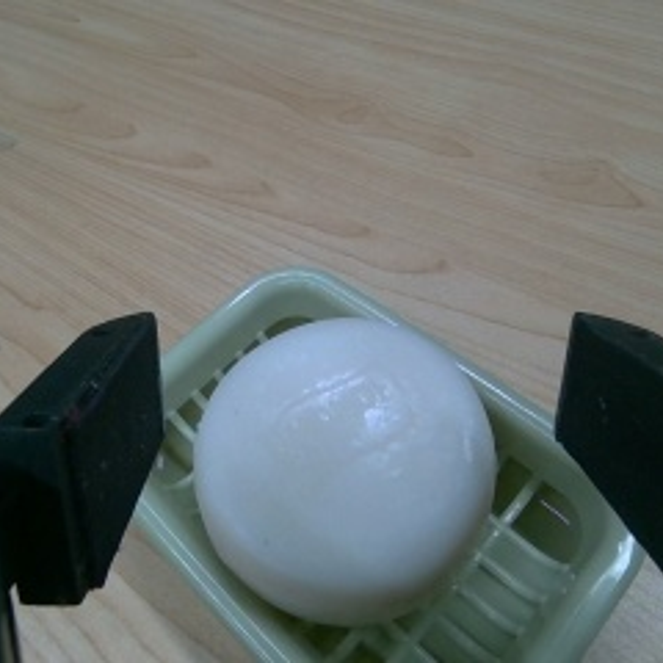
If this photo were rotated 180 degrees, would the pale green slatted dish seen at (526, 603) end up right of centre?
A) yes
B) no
B
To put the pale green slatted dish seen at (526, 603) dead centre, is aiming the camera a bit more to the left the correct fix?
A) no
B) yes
A
